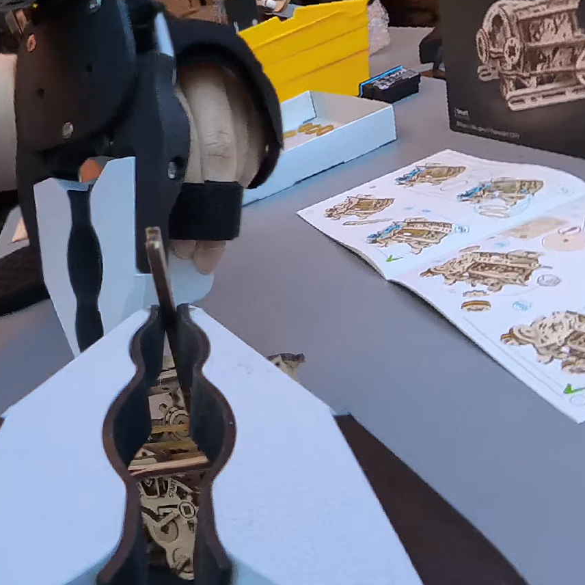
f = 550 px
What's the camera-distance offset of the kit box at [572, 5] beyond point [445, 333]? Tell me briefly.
About 10 centimetres further away.

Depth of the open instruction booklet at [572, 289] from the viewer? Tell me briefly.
Its depth is about 32 centimetres.

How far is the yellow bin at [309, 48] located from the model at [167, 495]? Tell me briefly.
That's roughly 63 centimetres.

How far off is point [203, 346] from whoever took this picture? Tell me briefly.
11 centimetres or so.

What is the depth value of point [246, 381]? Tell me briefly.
I'd say 10 centimetres.

